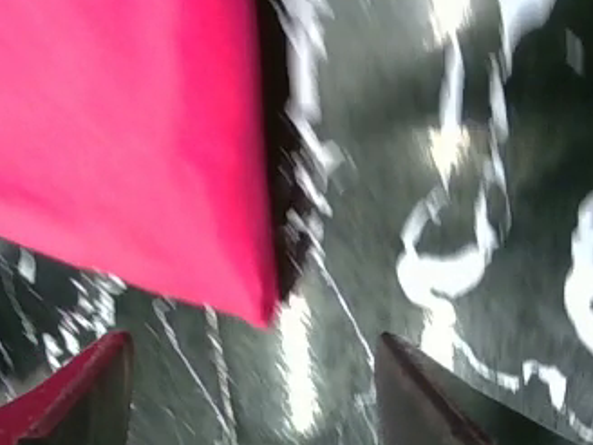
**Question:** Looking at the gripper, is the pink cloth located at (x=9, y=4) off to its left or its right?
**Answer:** left

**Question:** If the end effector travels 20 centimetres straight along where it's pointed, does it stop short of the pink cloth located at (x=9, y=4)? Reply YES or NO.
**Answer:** NO

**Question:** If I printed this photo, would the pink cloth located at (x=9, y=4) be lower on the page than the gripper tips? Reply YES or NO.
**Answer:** NO

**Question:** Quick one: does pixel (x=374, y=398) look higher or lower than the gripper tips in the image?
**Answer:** lower

